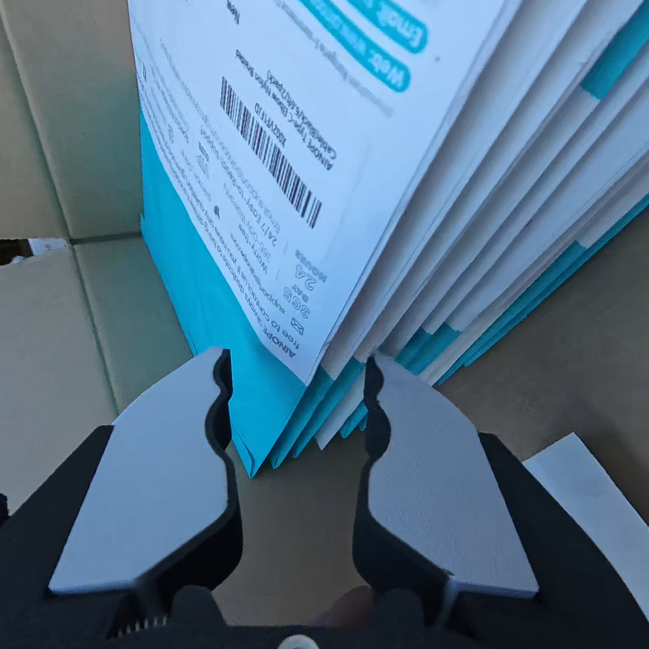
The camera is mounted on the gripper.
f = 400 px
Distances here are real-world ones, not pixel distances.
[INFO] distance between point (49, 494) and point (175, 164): 14.8 cm.
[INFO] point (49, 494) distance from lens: 6.7 cm.
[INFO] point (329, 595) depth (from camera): 17.0 cm.
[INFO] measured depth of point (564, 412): 16.1 cm.
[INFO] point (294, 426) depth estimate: 16.2 cm.
